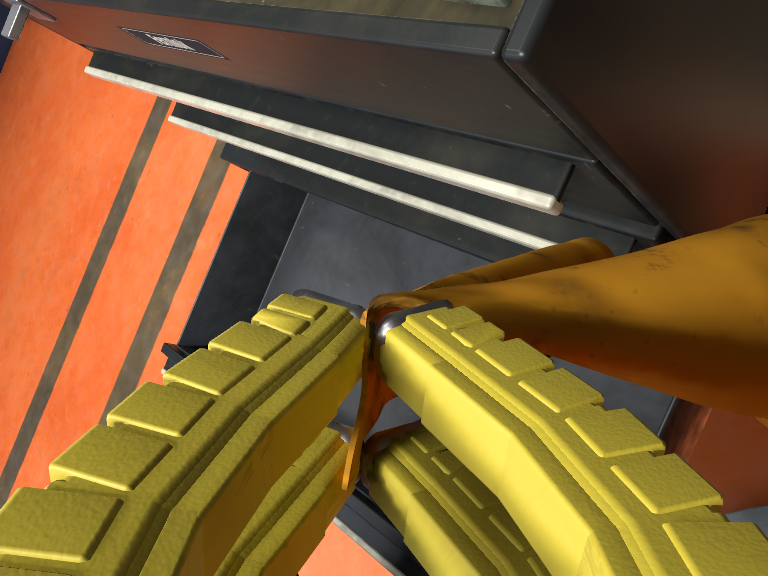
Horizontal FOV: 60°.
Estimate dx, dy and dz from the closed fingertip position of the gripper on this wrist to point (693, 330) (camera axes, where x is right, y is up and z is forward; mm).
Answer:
(85, 12, 31)

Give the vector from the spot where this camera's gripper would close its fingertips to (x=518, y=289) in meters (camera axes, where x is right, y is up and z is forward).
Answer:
(0.035, 0.023, 0.011)

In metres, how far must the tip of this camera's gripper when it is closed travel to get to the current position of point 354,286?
0.59

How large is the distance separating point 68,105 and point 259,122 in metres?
2.32

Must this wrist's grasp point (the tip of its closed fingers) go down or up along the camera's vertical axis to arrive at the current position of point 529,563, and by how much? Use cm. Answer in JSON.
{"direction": "down", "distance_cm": 2.5}

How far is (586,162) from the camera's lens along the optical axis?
25.9 centimetres

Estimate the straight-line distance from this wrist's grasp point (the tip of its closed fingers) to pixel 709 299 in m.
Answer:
0.10

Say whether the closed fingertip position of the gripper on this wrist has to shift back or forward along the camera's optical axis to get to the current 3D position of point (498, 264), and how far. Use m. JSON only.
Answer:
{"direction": "forward", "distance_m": 0.057}

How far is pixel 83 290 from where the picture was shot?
2.01m

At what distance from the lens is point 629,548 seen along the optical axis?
0.08 m

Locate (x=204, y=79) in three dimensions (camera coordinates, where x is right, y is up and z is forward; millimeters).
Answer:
(-123, 142, 454)

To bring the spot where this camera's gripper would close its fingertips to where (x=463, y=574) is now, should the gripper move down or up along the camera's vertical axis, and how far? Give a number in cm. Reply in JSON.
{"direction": "down", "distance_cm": 2.8}

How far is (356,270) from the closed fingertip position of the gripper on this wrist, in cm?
59.8

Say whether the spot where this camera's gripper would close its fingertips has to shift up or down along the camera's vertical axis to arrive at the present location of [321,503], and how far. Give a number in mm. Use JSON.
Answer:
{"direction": "down", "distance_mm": 18}

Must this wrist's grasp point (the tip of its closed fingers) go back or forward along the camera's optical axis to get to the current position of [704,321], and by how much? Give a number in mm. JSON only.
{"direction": "forward", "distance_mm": 34}

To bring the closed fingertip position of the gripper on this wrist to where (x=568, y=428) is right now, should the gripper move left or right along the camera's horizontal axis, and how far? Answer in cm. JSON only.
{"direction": "right", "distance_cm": 3.2}

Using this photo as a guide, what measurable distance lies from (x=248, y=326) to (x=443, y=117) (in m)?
0.19

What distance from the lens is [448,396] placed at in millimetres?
113

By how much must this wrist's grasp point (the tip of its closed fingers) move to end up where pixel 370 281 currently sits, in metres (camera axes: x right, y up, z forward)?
(-0.011, 0.030, 0.579)
